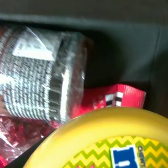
Okay, how far behind the yellow round candy tub at 118,144 does the surface at 63,104 sit?
=> 2.0 inches
Checking: how far is the can at 14,73 from my camera right now?
=> 4.3 inches
At what distance from the camera does the surface at 15,92 appear?
=> 4.4 inches
Which is farther away in this picture, the surface at 34,86 or the surface at 123,81?
=> the surface at 123,81
